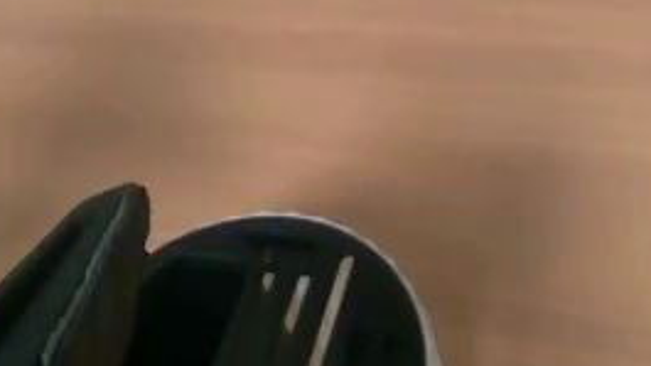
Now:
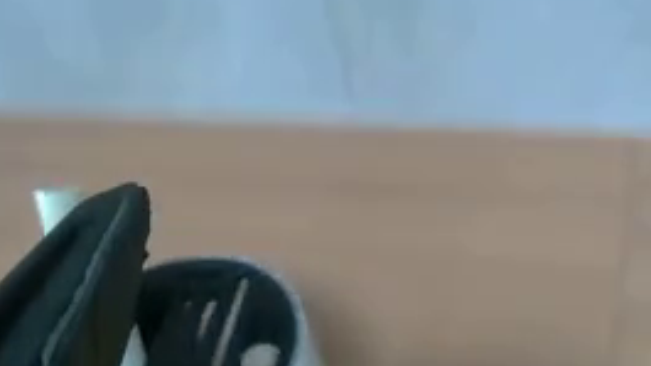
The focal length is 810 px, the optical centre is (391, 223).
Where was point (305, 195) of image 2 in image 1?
[355, 62]
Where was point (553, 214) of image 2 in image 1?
out of view
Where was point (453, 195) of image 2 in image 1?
[541, 63]
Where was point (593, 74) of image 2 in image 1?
out of view
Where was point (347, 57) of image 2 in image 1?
out of view
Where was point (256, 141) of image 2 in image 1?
out of view
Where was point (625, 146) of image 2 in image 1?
out of view
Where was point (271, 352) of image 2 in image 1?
out of view
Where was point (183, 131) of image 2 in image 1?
out of view
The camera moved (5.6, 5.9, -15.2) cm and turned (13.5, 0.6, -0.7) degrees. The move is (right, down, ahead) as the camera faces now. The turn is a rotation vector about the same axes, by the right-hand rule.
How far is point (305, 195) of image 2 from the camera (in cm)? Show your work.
Same point in image 1: (355, 62)
Lens distortion: small
With the camera's turn undone = (355, 62) rotated by (-13.5, -0.6, 0.7) degrees = (348, 254)
Disparity in y = 254 - 195 = 59 px
Pixels from centre = 254 - 223 = 31 px
Depth = (focal length * move down - pixels from centre * move ahead) / disparity = (810 * 5.9 - 31 * (-15.2)) / 59 = (4779 - (-471.2)) / 59 = 5250.2 / 59 = 89.0 cm
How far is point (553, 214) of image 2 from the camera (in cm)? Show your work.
Same point in image 1: out of view, so can't triangulate
Depth by eye: about 80.1 cm
